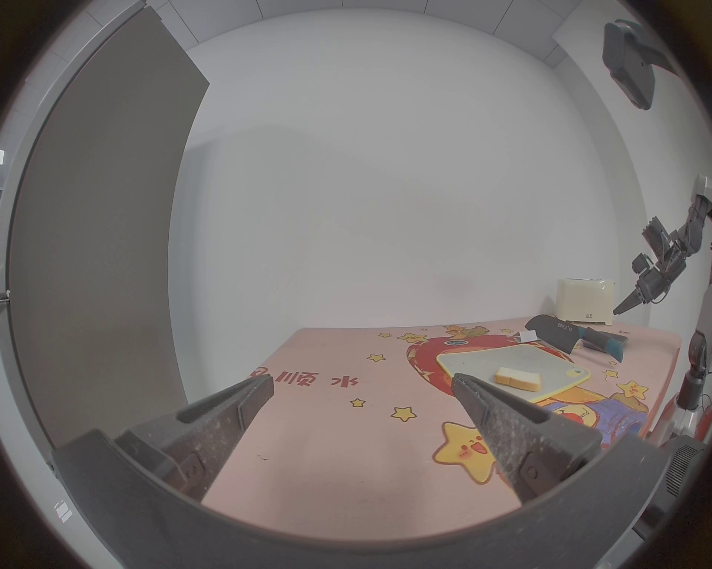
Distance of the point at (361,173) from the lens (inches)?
24.1

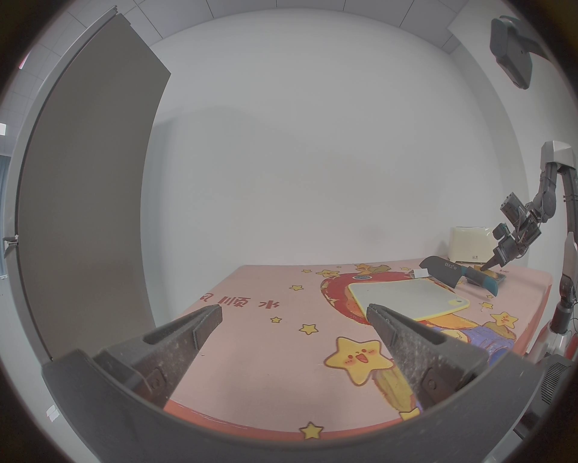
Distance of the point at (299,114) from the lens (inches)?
24.7

